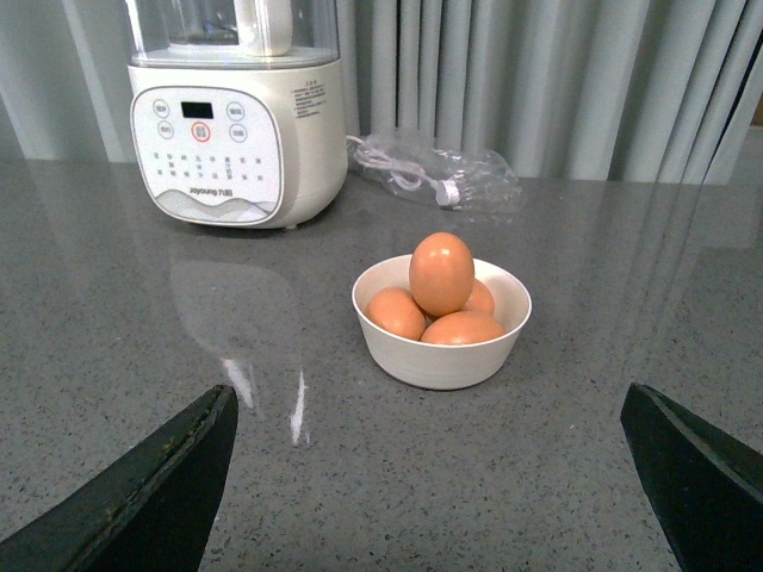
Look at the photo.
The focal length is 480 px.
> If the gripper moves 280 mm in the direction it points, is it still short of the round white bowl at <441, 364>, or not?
nope
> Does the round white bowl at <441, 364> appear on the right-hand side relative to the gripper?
yep
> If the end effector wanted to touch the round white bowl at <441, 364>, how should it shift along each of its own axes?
26 mm to the right, 108 mm down, 146 mm forward
